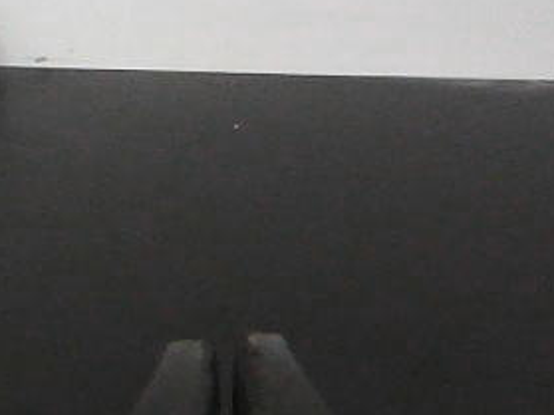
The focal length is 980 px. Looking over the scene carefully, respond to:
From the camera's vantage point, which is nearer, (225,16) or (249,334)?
(249,334)

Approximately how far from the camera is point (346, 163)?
2.451 ft

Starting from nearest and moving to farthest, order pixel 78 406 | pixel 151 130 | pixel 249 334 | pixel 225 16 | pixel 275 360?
pixel 275 360, pixel 78 406, pixel 249 334, pixel 151 130, pixel 225 16

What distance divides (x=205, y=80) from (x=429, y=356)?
440mm

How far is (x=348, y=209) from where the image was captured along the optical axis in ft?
2.247

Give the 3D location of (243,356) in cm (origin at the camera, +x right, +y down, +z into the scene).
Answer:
(-0.4, 1.8, 11.7)

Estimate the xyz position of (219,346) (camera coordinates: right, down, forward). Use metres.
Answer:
(-0.032, 0.077, 0.546)

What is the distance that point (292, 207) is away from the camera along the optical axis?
688mm

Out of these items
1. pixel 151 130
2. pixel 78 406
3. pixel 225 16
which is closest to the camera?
pixel 78 406

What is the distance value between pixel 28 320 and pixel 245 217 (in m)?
0.172

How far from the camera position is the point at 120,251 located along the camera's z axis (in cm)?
64.2

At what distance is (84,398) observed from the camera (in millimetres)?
513

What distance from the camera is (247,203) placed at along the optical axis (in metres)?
0.695

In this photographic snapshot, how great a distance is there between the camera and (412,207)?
687mm

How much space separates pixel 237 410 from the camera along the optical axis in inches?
4.29

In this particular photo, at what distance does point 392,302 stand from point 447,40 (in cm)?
37.2

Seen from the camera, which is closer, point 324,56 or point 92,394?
point 92,394

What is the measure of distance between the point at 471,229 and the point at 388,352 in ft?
0.485

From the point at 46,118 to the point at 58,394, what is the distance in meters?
0.375

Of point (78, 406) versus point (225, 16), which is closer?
point (78, 406)

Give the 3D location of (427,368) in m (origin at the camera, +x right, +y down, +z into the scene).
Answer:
(0.080, 0.086, 0.534)

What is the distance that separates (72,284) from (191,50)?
0.375 m

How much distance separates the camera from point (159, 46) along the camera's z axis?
0.926 m
